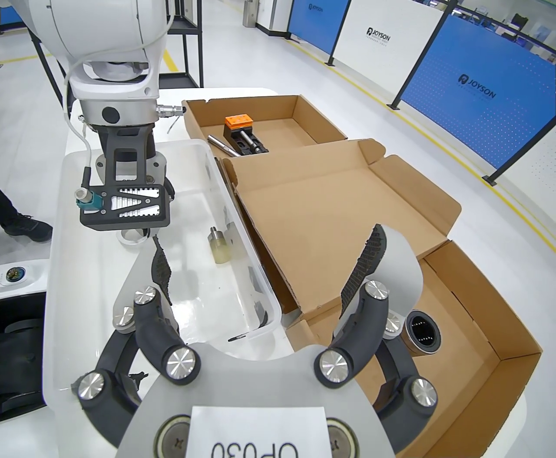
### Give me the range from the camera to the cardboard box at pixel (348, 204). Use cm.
36.4 centimeters

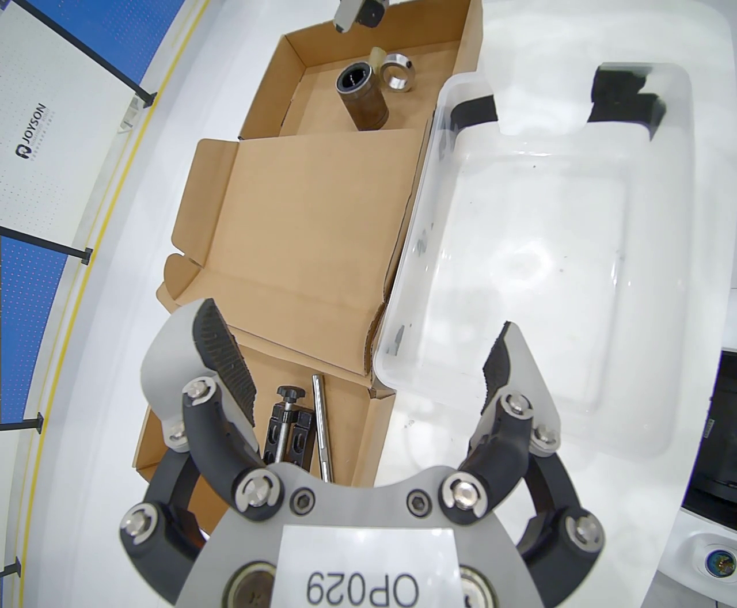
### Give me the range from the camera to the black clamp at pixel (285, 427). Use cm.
32.4 centimeters

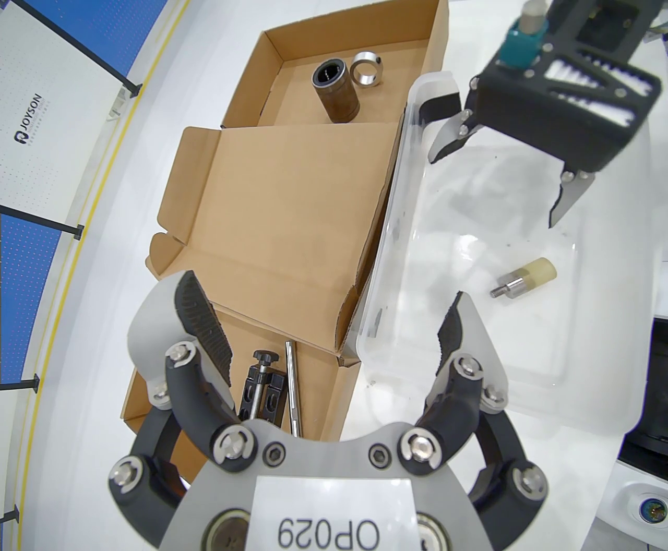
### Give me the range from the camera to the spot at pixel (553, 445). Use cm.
22.0 centimeters

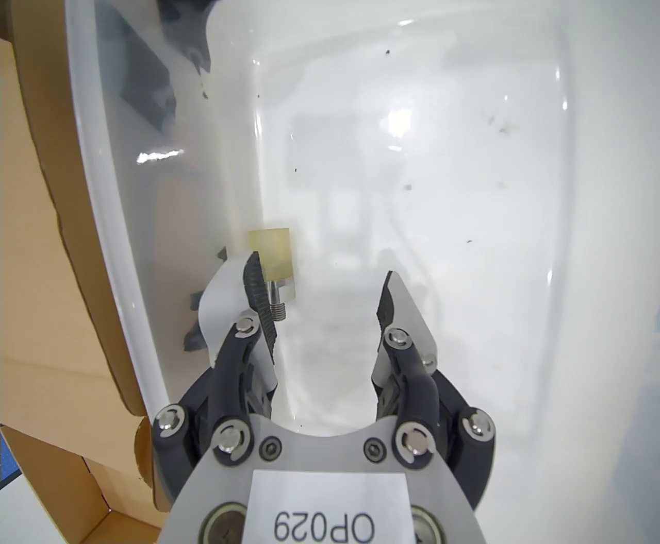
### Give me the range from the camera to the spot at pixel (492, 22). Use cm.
11.3 centimeters

